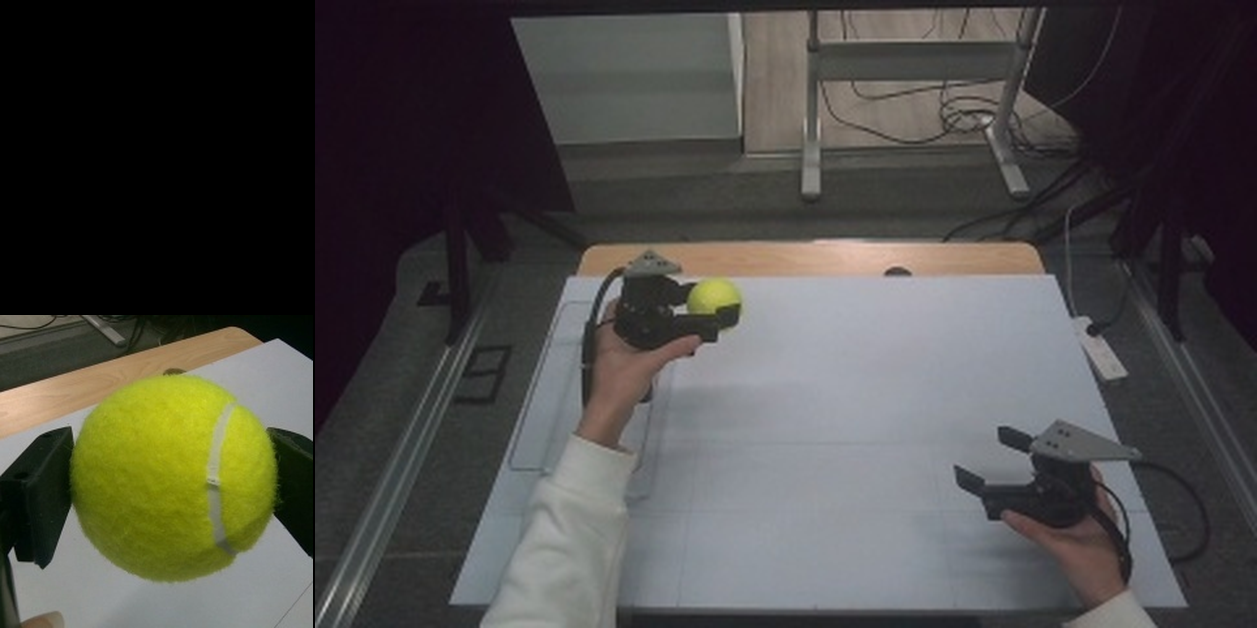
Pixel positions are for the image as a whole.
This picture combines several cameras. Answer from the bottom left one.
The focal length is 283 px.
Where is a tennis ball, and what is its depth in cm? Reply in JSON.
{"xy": [171, 474], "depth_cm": 7.7}
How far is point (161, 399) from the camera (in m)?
0.084
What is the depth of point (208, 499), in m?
0.078
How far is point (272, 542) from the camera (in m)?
0.273
